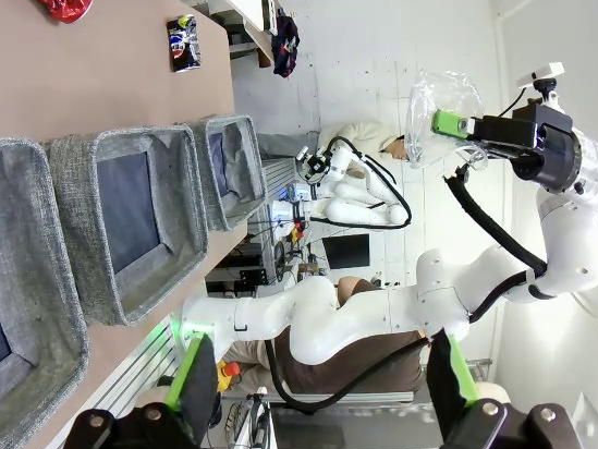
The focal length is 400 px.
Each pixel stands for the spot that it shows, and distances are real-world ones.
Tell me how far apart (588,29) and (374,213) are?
72.18 inches

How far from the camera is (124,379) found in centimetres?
70.5

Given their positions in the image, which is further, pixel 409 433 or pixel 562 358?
pixel 409 433

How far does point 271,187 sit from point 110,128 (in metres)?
1.676

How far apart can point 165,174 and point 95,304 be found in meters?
0.290

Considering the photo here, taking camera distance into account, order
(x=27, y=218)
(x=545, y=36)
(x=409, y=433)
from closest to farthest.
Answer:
1. (x=27, y=218)
2. (x=545, y=36)
3. (x=409, y=433)

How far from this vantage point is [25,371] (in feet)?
1.003

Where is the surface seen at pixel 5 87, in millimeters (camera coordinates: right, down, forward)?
(-302, -145, 312)

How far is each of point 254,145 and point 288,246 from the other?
4.699ft

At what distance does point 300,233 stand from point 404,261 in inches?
63.71

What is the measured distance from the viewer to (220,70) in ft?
3.164

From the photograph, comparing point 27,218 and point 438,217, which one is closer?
point 27,218

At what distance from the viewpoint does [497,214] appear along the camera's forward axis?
3506mm

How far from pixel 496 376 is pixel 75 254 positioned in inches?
173.59

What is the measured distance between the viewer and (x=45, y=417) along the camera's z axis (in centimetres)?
24.9

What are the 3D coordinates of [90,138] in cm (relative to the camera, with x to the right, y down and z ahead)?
(-21.4, -9.0, 36.3)

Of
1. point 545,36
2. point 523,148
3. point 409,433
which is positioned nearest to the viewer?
point 523,148

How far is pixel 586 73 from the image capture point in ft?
6.161

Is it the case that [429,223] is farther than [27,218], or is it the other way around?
[429,223]

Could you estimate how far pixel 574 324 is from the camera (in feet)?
7.262

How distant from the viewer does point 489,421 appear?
3.34 inches

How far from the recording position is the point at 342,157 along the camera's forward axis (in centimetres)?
201.5

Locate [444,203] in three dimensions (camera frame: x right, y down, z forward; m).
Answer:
(1.353, -0.205, 3.503)
